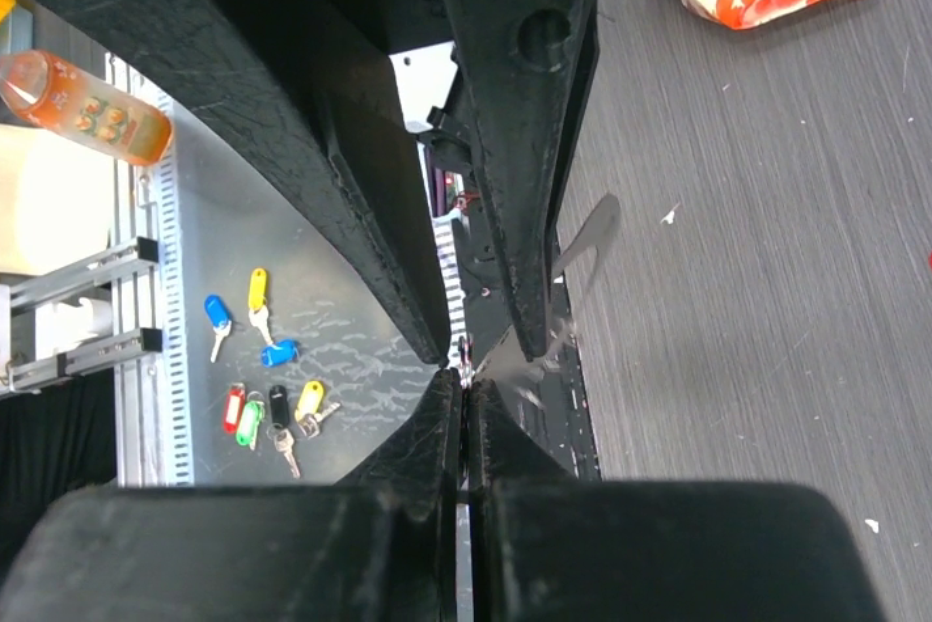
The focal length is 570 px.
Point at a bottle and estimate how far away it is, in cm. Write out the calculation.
Pixel: (63, 105)
Edges: (49, 129), (79, 69)
Apparent span = sqrt((79 - 49)^2 + (129 - 69)^2) = 67 px
True span: about 7.4 cm
Distance = focal length * true span / apparent span = 570 * 7.4 / 67 = 63.0 cm
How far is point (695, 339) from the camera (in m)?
0.471
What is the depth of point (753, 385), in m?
0.451
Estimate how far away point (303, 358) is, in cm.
61.1
